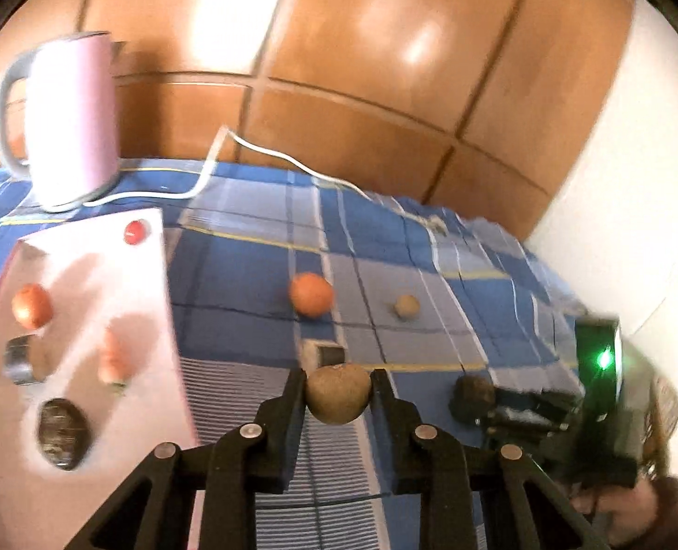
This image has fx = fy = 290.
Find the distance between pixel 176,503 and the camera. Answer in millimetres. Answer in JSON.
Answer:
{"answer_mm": 43}
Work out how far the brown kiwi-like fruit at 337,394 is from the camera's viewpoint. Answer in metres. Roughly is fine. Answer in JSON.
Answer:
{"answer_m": 0.10}
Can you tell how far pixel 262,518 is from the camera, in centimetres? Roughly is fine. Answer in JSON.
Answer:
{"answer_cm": 12}
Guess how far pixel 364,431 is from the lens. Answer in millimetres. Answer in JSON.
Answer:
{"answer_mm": 185}
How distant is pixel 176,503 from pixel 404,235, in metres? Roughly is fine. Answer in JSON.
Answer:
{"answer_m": 0.41}
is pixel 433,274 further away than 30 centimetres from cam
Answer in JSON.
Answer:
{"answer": true}
